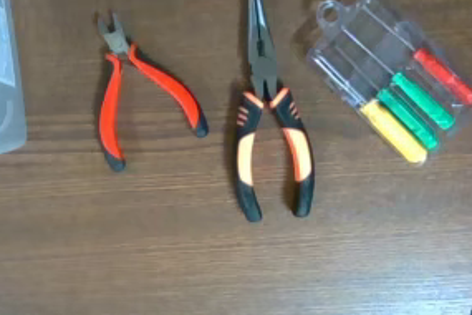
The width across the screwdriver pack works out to 0.077 m.
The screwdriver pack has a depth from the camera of 0.389 m.
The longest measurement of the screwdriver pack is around 0.137 m.
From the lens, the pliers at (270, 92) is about 0.383 m away.
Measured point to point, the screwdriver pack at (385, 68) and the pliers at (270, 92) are 0.086 m apart.
